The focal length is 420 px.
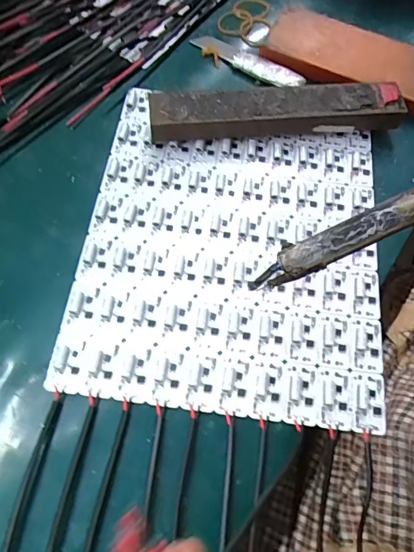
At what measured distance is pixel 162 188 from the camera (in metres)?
0.308

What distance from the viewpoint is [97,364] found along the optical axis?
25.2cm

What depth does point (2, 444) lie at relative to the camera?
0.768 feet

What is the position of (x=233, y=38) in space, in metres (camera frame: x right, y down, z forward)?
(0.023, -0.210, 0.375)

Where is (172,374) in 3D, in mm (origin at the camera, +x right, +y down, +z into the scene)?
(-21, 59, 253)

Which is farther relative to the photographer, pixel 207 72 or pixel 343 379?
pixel 207 72

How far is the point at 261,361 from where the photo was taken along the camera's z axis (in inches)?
10.21

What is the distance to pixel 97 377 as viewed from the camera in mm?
250

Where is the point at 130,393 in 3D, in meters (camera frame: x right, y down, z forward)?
(-0.045, 0.069, 0.248)

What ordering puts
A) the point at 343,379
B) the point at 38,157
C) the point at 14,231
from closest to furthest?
the point at 343,379, the point at 14,231, the point at 38,157

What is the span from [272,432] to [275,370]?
0.117ft

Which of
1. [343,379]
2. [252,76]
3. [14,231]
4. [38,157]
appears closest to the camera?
[343,379]

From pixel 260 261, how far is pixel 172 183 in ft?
0.290

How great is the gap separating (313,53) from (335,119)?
7.8 centimetres

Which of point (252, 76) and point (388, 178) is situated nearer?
point (388, 178)

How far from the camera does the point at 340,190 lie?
31.6cm

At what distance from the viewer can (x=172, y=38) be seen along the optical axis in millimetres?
374

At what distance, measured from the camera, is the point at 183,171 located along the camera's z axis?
31.7 cm

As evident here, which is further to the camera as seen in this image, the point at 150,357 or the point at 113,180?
the point at 113,180

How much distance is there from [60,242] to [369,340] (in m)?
0.213

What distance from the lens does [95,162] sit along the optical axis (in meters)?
0.317

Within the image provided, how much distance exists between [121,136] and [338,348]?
0.723 feet

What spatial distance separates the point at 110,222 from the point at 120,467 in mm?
157
